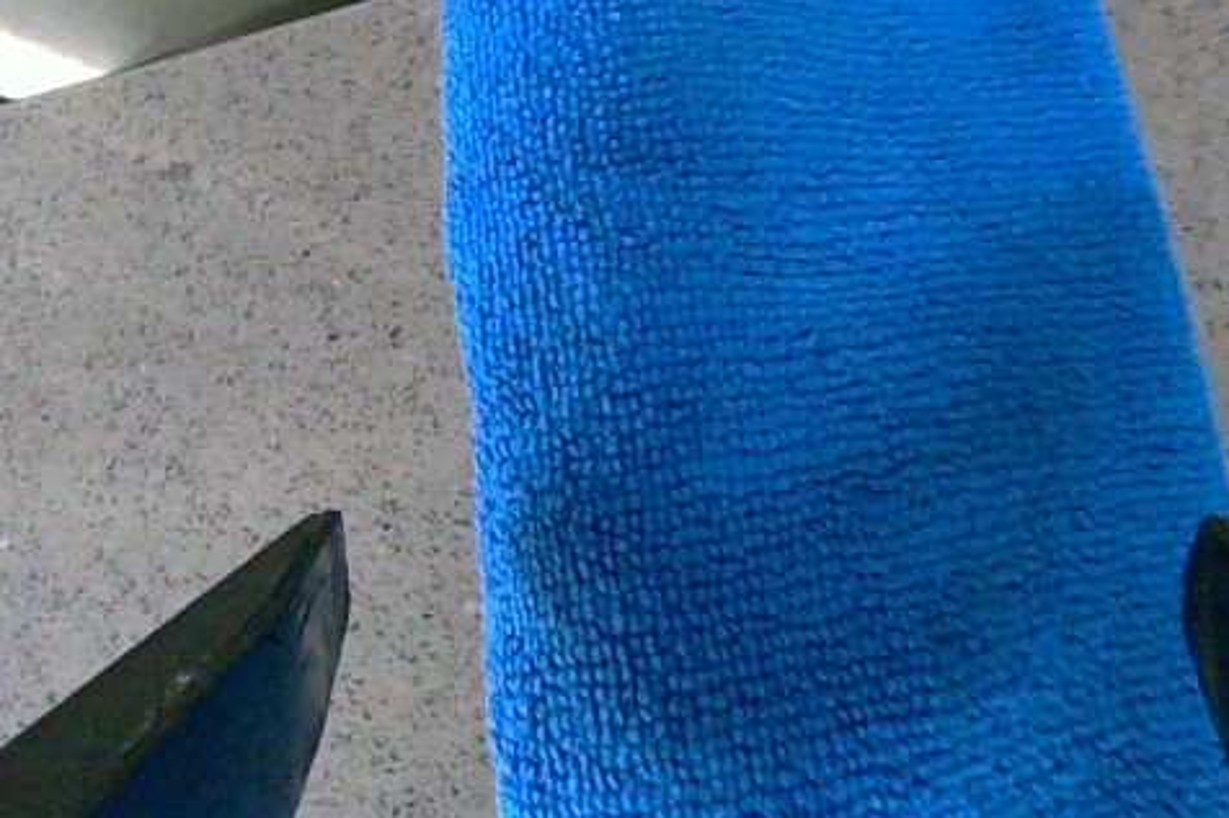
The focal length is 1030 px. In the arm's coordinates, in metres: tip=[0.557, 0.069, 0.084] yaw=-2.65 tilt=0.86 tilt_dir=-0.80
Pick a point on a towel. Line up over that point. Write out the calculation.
Towel: pixel (817, 380)
Spot straight below the gripper: (767, 564)
Error right in the picture ≈ 0.005 m
Error up in the picture ≈ 0.021 m
Picture right, in the arm's axes = (cos(yaw), sin(yaw)) = (cos(-2.65), sin(-2.65)) = (-0.882, -0.472)
Picture up, in the arm's axes = (-sin(yaw), cos(yaw)) = (0.472, -0.882)
Move = error right × picture right + error up × picture up = 0.005 × (-0.882, -0.472) + 0.021 × (0.472, -0.882) = (0.006, -0.021) m
Goal = tip + move = (0.557, 0.069) + (0.006, -0.021) = (0.563, 0.048) m
Length of the move = √(0.006² + (-0.021)²) = 0.022 m
Already lined up (within 0.02 m)? 0.022 ≥ 0.02, so no
